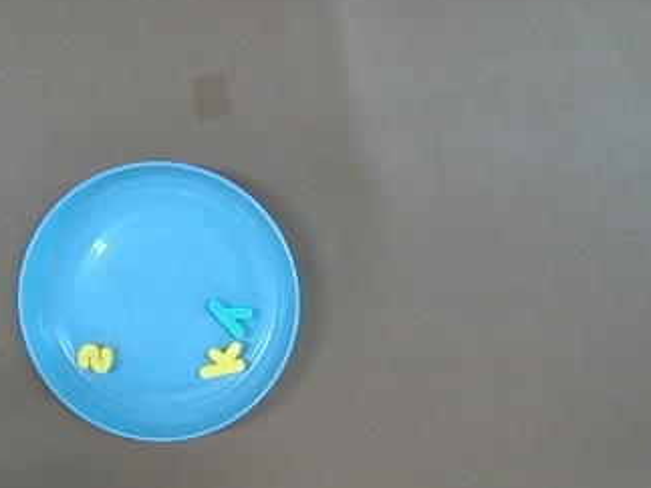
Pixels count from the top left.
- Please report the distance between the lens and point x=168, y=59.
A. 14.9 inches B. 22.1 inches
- B
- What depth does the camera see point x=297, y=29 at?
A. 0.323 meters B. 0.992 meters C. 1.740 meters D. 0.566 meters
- D
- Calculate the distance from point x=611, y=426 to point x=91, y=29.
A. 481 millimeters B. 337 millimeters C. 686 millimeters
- A
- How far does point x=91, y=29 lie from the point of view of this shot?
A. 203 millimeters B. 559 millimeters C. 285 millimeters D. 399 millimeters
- B
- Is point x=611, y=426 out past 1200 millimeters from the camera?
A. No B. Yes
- A
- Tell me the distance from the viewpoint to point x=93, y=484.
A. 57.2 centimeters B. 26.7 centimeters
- A
